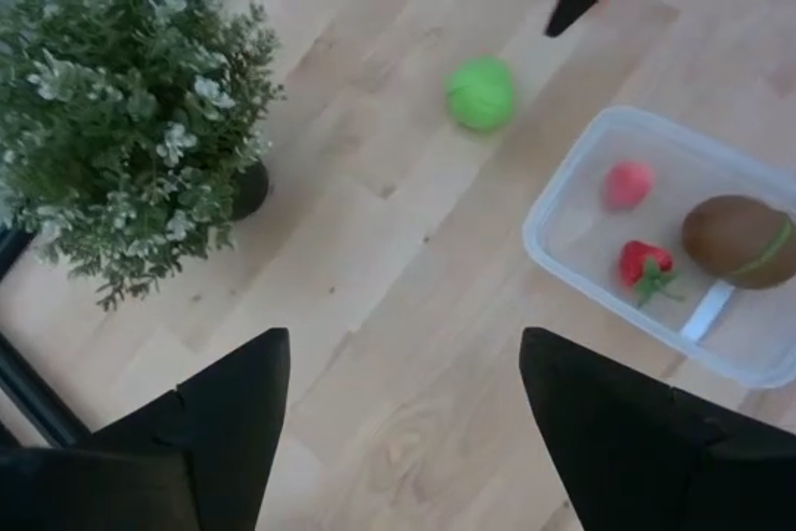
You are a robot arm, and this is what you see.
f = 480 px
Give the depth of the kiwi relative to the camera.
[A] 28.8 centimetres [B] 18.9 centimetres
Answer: A
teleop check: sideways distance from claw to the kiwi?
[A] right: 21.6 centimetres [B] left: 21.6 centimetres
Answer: A
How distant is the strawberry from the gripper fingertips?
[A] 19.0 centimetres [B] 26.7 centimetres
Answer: B
